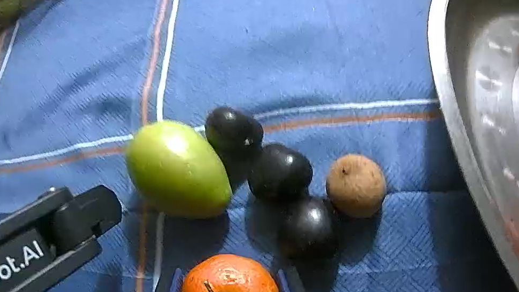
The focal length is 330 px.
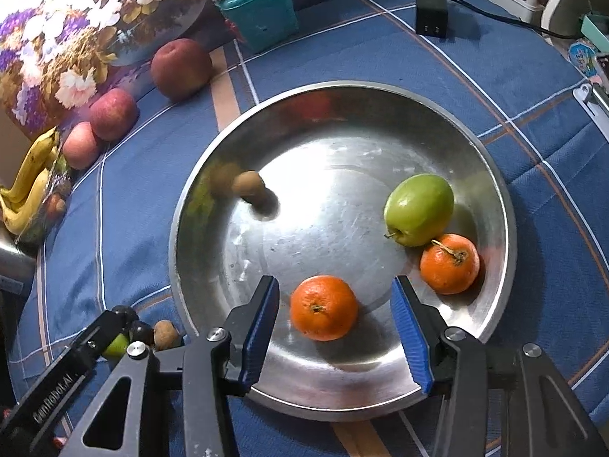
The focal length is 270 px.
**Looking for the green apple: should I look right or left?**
right

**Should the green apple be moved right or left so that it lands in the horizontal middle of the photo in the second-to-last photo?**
right

